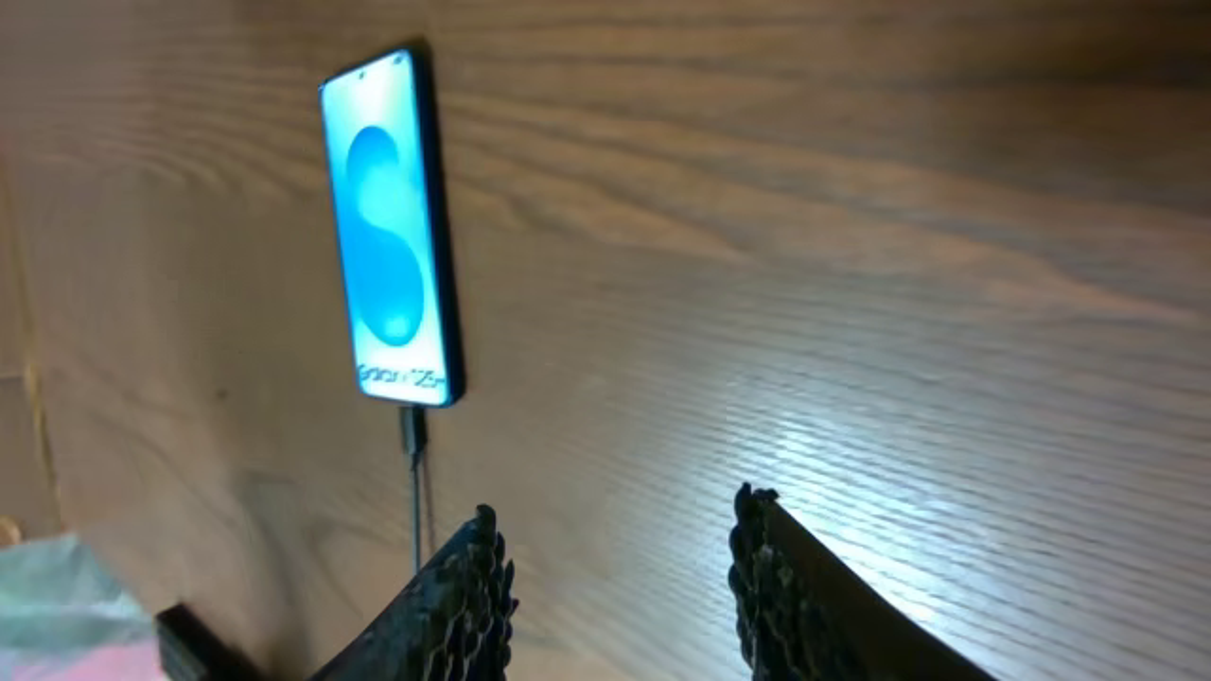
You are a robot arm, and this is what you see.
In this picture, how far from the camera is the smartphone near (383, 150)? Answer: 27.4 centimetres
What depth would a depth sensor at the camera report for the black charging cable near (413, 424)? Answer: 30.2 centimetres
